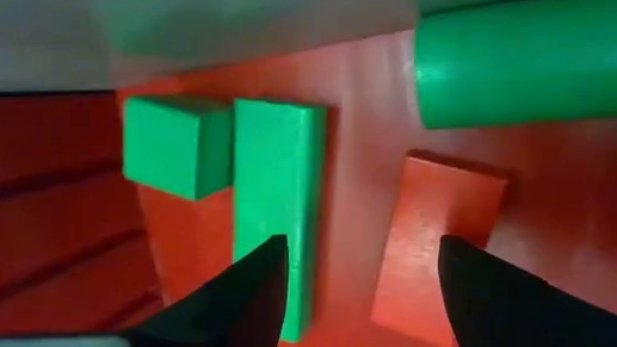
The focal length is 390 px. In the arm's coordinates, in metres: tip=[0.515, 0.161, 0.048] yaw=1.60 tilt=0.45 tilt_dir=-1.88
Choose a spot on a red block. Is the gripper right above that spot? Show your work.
Red block: pixel (450, 196)
Spot straight below the gripper: (398, 229)
Error right in the picture ≈ 0.016 m
Error up in the picture ≈ 0.013 m
Picture right, in the arm's axes = (cos(yaw), sin(yaw)) = (cos(1.60), sin(1.60)) = (-0.029, 1.000)
Picture up, in the arm's axes = (-sin(yaw), cos(yaw)) = (-1.000, -0.029)
Move = error right × picture right + error up × picture up = 0.016 × (-0.029, 1.000) + 0.013 × (-1.000, -0.029) = (-0.013, 0.016) m
Target = tip + move = (0.515, 0.161) + (-0.013, 0.016) = (0.502, 0.177) m
Distance to move = √((-0.013)² + 0.016²) = 0.021 m
Lined up (within 0.02 m)? 0.021 ≥ 0.02, so no
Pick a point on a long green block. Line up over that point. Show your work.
Long green block: pixel (281, 128)
Spot straight below the gripper: (398, 229)
Error right in the picture ≈ -0.039 m
Error up in the picture ≈ 0.033 m
Picture right, in the arm's axes = (cos(yaw), sin(yaw)) = (cos(1.60), sin(1.60)) = (-0.029, 1.000)
Picture up, in the arm's axes = (-sin(yaw), cos(yaw)) = (-1.000, -0.029)
Move = error right × picture right + error up × picture up = -0.039 × (-0.029, 1.000) + 0.033 × (-1.000, -0.029) = (-0.032, -0.040) m
Target = tip + move = (0.515, 0.161) + (-0.032, -0.040) = (0.483, 0.121) m
Distance to move = √((-0.032)² + (-0.040)²) = 0.051 m
Lined up already (within 0.02 m)? 0.051 ≥ 0.02, so no
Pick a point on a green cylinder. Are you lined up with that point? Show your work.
Green cylinder: pixel (602, 51)
Spot straight below the gripper: (398, 229)
Error right in the picture ≈ 0.050 m
Error up in the picture ≈ 0.053 m
Picture right, in the arm's axes = (cos(yaw), sin(yaw)) = (cos(1.60), sin(1.60)) = (-0.029, 1.000)
Picture up, in the arm's axes = (-sin(yaw), cos(yaw)) = (-1.000, -0.029)
Move = error right × picture right + error up × picture up = 0.050 × (-0.029, 1.000) + 0.053 × (-1.000, -0.029) = (-0.054, 0.048) m
Target = tip + move = (0.515, 0.161) + (-0.054, 0.048) = (0.461, 0.209) m
Distance to move = √((-0.054)² + 0.048²) = 0.072 m
Lined up (within 0.02 m)? 0.072 ≥ 0.02, so no
